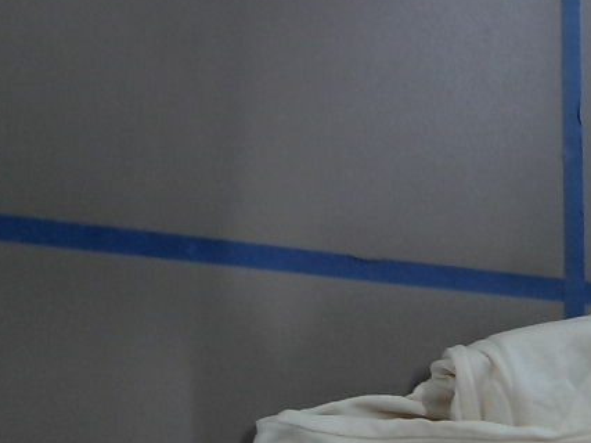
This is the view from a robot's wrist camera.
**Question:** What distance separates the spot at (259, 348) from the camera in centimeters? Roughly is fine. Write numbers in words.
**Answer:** twenty-six centimetres

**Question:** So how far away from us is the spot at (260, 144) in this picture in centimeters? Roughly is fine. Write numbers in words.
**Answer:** twenty-seven centimetres

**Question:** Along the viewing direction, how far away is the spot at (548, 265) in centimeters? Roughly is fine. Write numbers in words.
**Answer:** twenty-eight centimetres

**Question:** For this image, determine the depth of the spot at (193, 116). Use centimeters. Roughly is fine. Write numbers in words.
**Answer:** twenty-seven centimetres

